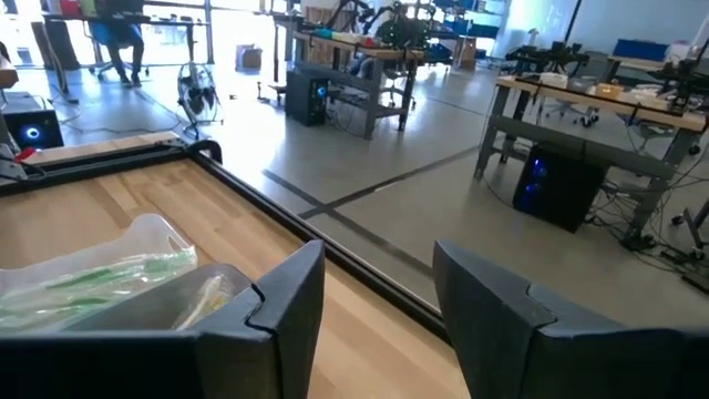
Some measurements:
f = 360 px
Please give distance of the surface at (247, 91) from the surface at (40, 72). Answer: About 2.14 meters.
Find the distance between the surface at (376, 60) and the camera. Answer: About 3.34 meters.
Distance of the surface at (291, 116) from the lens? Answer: About 3.86 meters.
